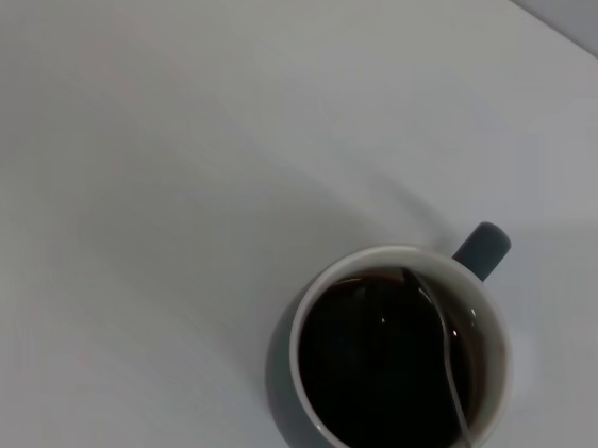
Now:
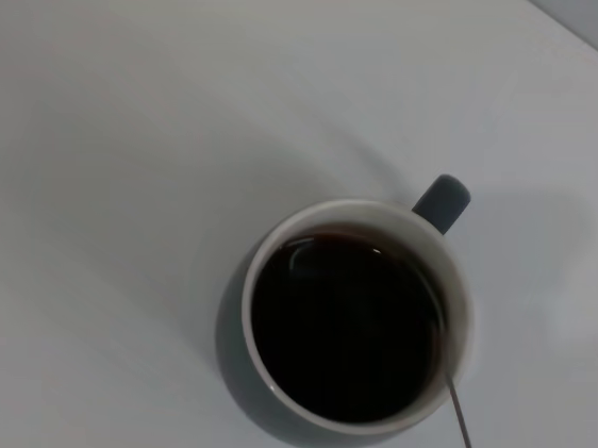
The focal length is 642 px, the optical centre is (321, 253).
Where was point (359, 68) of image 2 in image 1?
[403, 119]
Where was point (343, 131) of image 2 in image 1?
[387, 178]
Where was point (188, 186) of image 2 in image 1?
[243, 230]
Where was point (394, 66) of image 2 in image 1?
[436, 116]
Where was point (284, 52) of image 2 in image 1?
[333, 105]
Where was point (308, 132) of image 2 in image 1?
[354, 179]
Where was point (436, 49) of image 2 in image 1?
[477, 100]
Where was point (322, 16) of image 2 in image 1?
[369, 71]
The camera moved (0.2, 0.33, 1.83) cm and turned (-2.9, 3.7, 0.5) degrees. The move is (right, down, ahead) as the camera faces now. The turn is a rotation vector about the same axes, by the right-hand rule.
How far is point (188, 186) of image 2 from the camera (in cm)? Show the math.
Same point in image 1: (243, 230)
Lens distortion: small
Corrected for the turn = (243, 230) rotated by (2.9, -3.7, -0.5) degrees = (200, 198)
Parallax in x = 200 - 188 = 12 px
Pixels from centre = 200 - 321 = -121 px
Depth = (focal length × move right - pixels from centre × move ahead) / parallax = (642 × 0.2 - (-121) × 1.83) / 12 = (128.4 - (-221.43)) / 12 = 349.83 / 12 = 29.2 cm
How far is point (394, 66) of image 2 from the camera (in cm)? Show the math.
Same point in image 1: (436, 116)
Lens distortion: small
Corrected for the turn = (436, 116) rotated by (2.9, -3.7, -0.5) degrees = (393, 82)
Parallax in y = 82 - 66 = 16 px
Pixels from centre = 82 - 253 = -171 px
Depth = (focal length × move down - pixels from centre × move ahead) / parallax = (642 × 0.33 - (-171) × 1.83) / 16 = (211.86 - (-312.93)) / 16 = 524.79 / 16 = 32.8 cm
